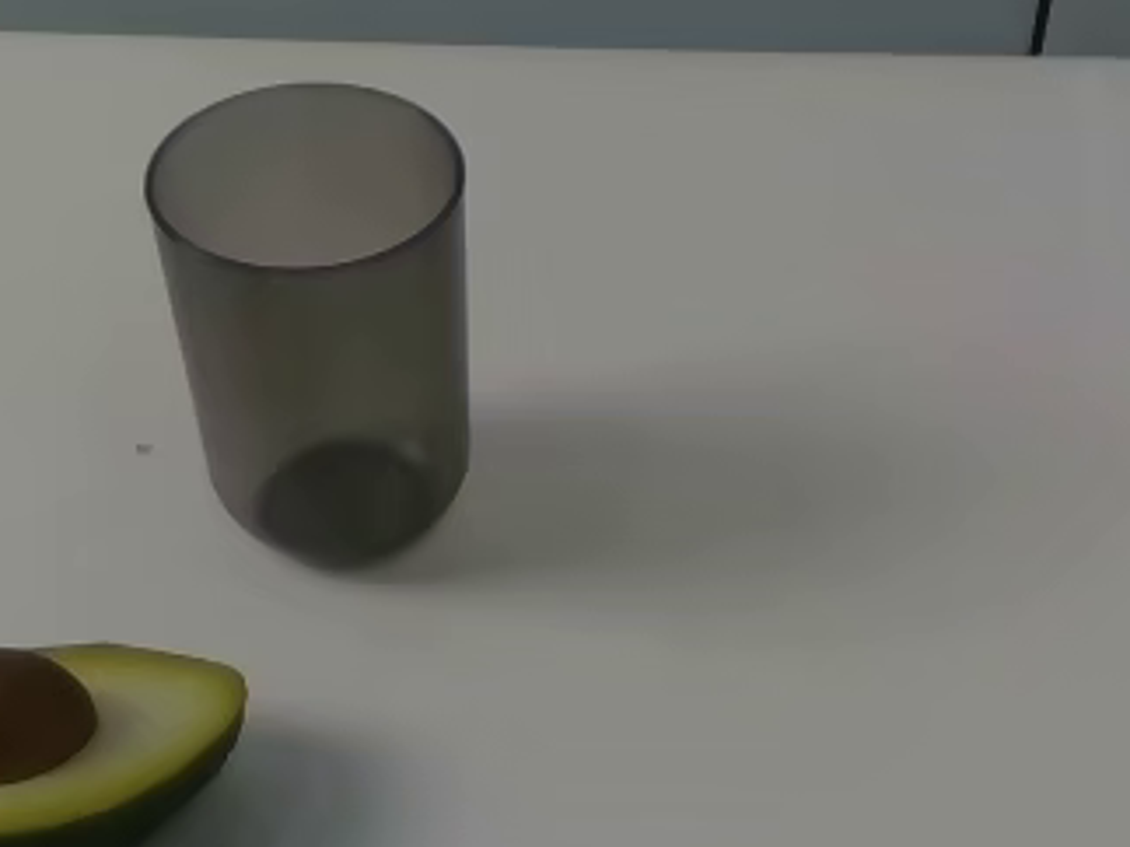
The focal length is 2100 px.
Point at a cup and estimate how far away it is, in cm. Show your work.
Location: (309, 316)
Edge pixels: (301, 85), (314, 564)
Size in the image = √((314 − 301)² + (564 − 85)²) = 479 px
Real size ≈ 11.0 cm
Distance from the camera = focal length × real size ÷ size in the image = 2100 × 11.0 ÷ 479 = 48.2 cm
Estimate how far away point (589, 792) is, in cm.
46.4
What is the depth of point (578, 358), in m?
0.561
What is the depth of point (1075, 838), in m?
0.455
